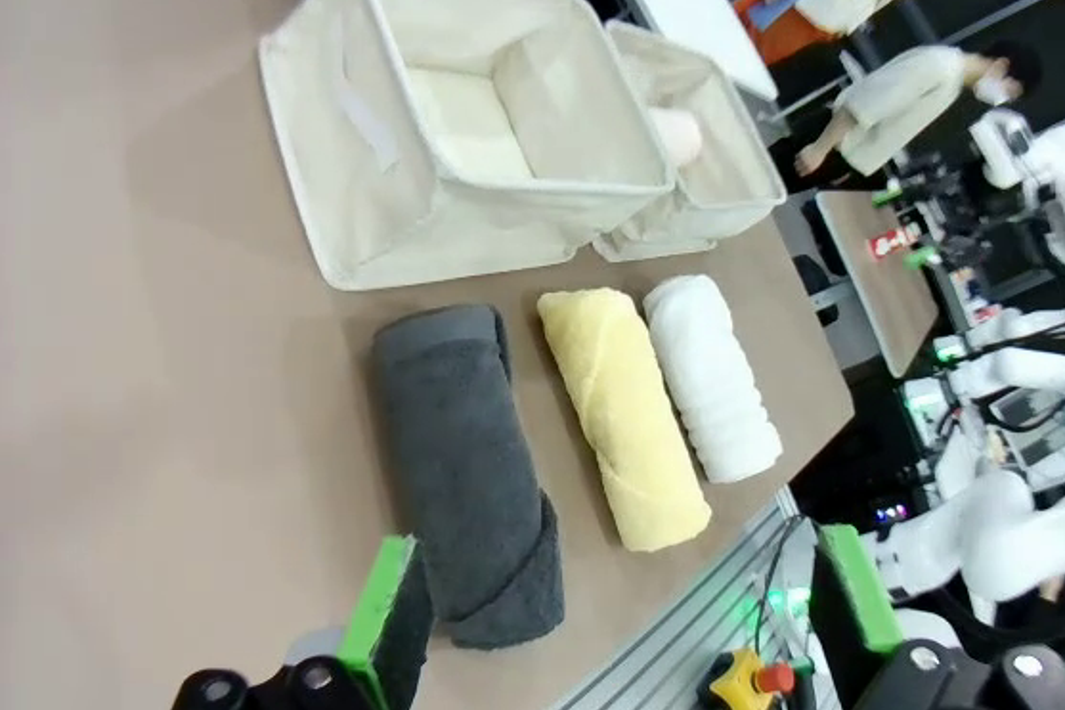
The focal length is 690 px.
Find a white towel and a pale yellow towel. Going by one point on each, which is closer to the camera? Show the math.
White towel: pixel (702, 360), depth ≈ 66.3 cm
Pale yellow towel: pixel (597, 335), depth ≈ 54.6 cm
Compare the depths: 54.6 < 66.3
Closer to the camera: pale yellow towel
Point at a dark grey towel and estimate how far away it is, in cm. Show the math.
Position in the image: (478, 508)
Opposite edges: (423, 315), (513, 643)
Span in the image = √((513 - 423)² + (643 - 315)²) = 340 px
Real span ≈ 19.9 cm
Distance = focal length · real span / span in the image = 690 · 19.9 / 340 = 40.4 cm
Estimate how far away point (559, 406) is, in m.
0.567
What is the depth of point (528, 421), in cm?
53.4
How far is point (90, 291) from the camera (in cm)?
30.1
